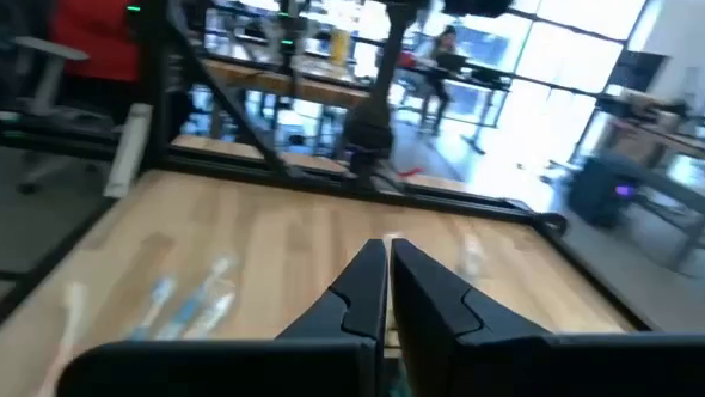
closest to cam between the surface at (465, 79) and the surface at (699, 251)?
The surface at (699, 251)
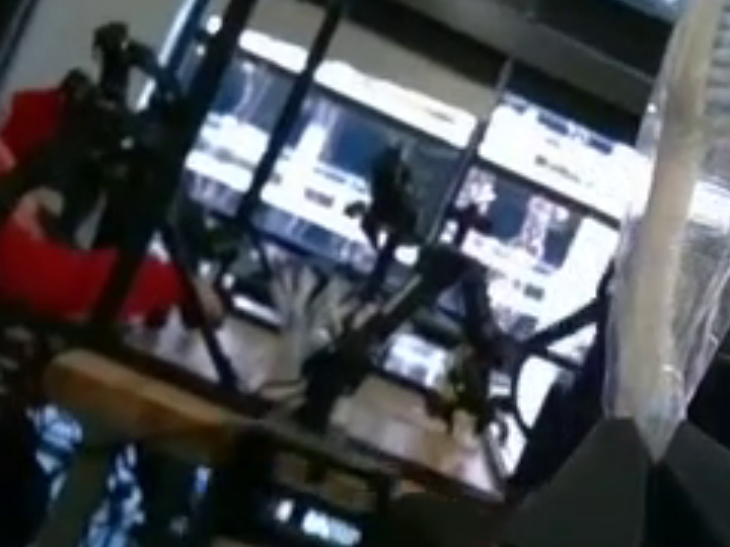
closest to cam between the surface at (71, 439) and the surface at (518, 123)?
The surface at (71, 439)
